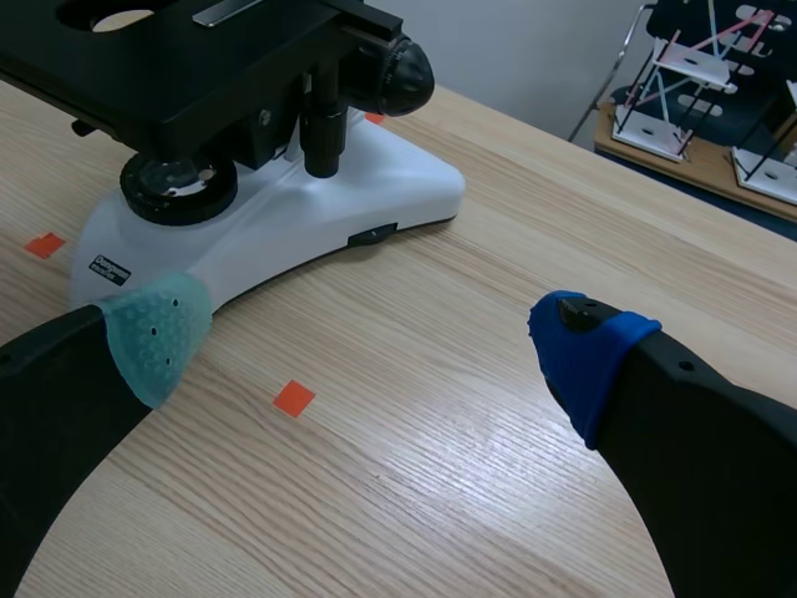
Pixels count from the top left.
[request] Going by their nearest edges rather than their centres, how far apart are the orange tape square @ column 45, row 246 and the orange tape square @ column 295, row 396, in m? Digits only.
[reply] 0.196
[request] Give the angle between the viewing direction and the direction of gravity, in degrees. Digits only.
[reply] 37
